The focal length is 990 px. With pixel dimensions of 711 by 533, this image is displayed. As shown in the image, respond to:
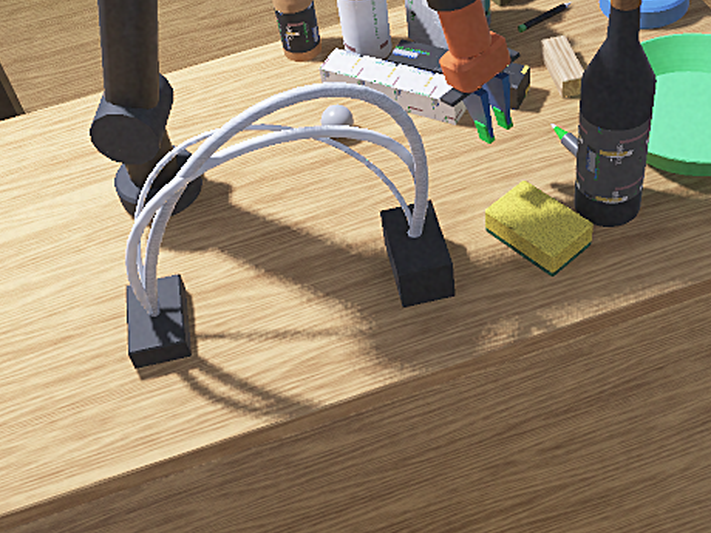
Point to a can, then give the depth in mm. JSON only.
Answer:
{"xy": [364, 11], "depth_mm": 1311}

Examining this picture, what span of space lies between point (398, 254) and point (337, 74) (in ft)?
1.16

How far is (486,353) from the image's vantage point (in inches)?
41.43

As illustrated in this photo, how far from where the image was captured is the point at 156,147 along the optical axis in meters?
1.15

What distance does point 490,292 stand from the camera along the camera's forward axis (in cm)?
110.1

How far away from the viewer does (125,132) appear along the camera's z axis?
3.721 feet

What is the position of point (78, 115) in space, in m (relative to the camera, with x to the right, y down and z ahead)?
(-0.389, -0.212, 1.391)

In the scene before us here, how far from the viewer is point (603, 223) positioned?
3.732 feet

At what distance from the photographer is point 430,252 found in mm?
1070

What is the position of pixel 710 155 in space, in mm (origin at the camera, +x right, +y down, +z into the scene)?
(426, -134, 1188)

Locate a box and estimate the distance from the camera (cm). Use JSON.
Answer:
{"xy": [394, 82], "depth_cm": 129.2}

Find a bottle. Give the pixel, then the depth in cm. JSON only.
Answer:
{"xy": [295, 13], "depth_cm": 134.4}

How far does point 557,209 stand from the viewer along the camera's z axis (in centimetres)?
112.0

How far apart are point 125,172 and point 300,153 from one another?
0.22 meters

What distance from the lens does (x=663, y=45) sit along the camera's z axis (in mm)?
1279

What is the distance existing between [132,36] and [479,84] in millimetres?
374
